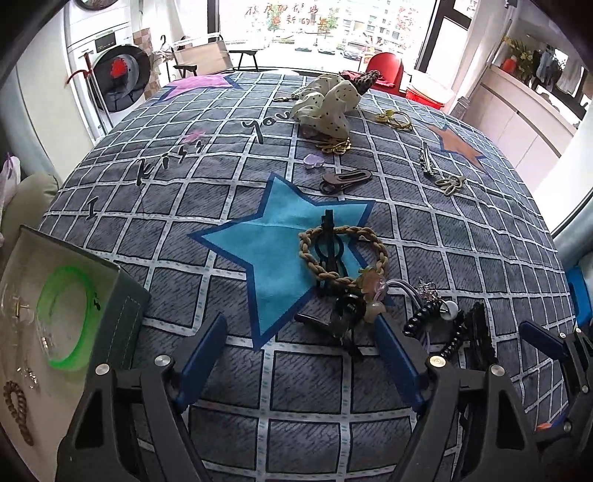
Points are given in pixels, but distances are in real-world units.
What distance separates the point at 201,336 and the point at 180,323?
0.040 m

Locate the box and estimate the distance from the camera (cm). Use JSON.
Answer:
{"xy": [119, 323], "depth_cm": 9.0}

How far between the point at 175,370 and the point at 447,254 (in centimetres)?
19.4

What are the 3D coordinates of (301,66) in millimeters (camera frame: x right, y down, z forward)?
(22, -1590, 1466)

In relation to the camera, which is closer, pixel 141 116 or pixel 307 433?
pixel 307 433

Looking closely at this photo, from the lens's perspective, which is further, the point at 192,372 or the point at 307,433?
the point at 307,433

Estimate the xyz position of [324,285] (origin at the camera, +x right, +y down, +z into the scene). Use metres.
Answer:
(0.016, 0.019, 0.138)

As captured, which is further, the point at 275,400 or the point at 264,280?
the point at 264,280

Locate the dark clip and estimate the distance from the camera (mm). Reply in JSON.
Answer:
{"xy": [347, 315], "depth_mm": 116}

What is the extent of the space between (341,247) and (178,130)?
235mm

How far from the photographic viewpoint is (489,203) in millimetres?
209

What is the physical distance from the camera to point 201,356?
0.260ft

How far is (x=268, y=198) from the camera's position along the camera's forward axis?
169 mm

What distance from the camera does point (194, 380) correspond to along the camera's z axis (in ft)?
0.227

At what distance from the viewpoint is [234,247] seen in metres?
0.145

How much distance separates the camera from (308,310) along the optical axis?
12.8 cm

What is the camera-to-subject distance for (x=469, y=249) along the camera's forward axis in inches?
6.50

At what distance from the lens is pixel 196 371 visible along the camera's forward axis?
73 millimetres

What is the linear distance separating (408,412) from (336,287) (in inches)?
3.59
